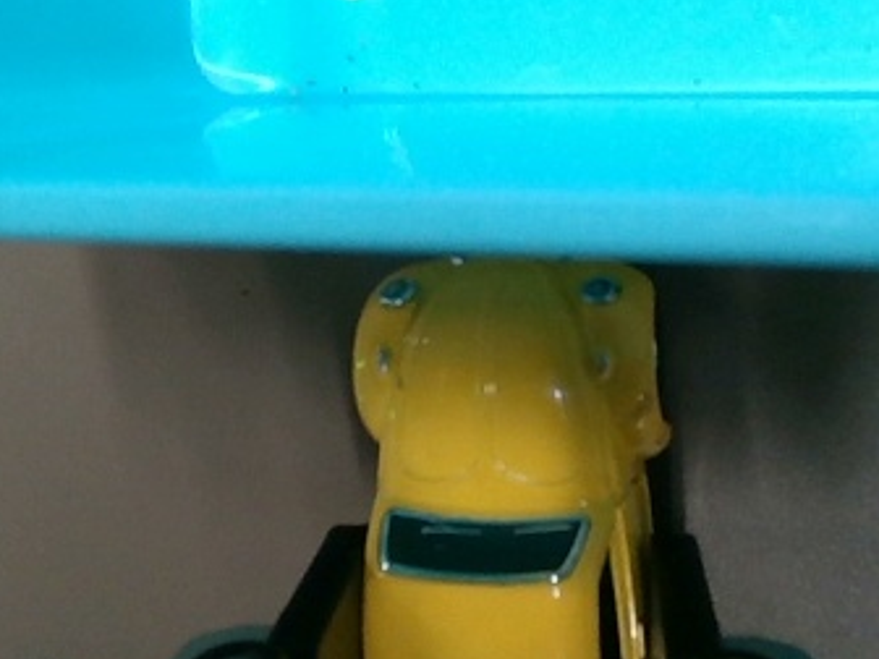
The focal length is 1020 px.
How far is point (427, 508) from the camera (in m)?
0.142
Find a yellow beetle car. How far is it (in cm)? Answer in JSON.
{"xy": [508, 608], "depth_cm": 13.3}
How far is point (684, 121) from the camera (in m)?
0.135
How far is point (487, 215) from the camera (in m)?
0.088
